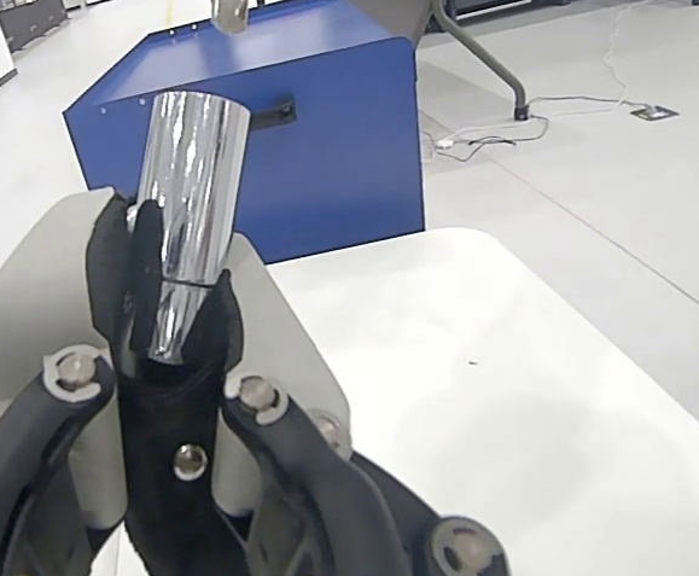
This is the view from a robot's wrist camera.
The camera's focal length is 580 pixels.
(1) Along the viewing direction, how far away is the surface at (18, 575)?
A. 8.8 centimetres B. 3.2 centimetres C. 6.3 centimetres D. 4.5 centimetres
Solution: C
(2) How far from the camera would you say the surface at (376, 186) is?
A. 49.0 centimetres B. 72.8 centimetres
Solution: B
(3) Give me the range from the camera to the surface at (173, 310).
A. 9.9 centimetres B. 21.6 centimetres
Solution: A
(4) i need the depth for the surface at (580, 172)
A. 226.5 centimetres B. 120.8 centimetres
Solution: A
(5) Who is nearer to the camera, the surface at (617, 68) or the surface at (484, 307)?
A. the surface at (617, 68) B. the surface at (484, 307)
Solution: B
(6) dist the surface at (376, 186) to the surface at (18, 575)?
A. 204.8 centimetres B. 353.6 centimetres C. 118.6 centimetres D. 68.7 centimetres
Solution: D
